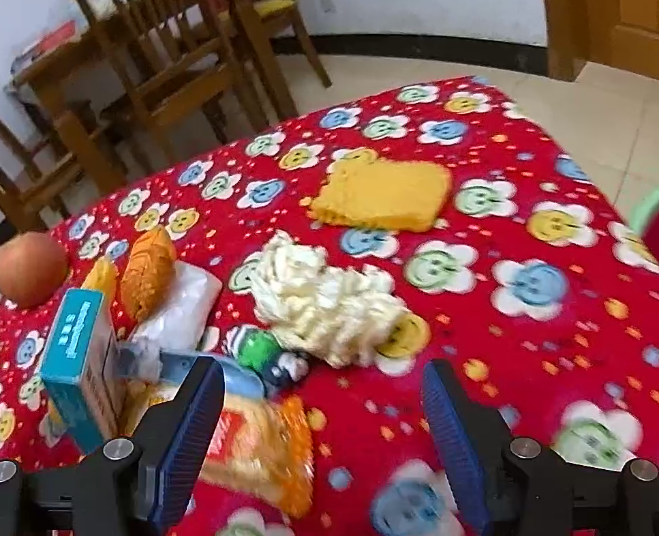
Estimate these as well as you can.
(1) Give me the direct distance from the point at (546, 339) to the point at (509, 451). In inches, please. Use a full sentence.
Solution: The Euclidean distance from the point at (546, 339) to the point at (509, 451) measures 4.3 inches.
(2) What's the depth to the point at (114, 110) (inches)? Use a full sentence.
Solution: Along the camera's viewing axis, the point at (114, 110) is 47.9 inches out.
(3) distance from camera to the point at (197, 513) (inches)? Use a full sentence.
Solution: The depth at the point at (197, 513) is 6.3 inches.
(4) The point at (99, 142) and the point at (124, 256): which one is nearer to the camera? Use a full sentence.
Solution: Between the point at (99, 142) and the point at (124, 256), the one more in the foreground is the point at (124, 256).
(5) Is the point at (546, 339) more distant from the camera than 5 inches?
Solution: yep
